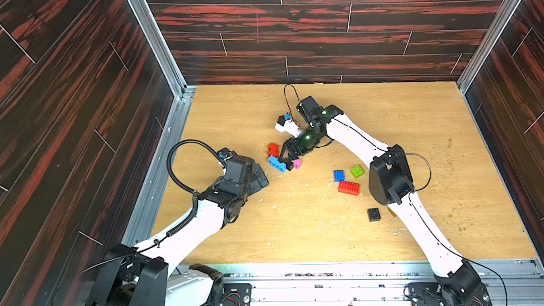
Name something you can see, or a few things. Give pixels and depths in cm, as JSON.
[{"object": "long red lego brick", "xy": [347, 187], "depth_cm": 93.1}]
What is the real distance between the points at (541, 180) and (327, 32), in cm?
78.5
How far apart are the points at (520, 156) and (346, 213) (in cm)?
57.5
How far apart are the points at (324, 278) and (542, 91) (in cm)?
80.4
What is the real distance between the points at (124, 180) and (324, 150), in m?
0.640
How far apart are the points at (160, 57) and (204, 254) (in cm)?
71.2
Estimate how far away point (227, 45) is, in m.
1.092
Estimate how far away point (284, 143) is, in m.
0.927
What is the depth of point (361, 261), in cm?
82.3
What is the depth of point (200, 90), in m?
1.241
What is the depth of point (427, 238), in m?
0.677
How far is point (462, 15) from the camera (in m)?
0.984
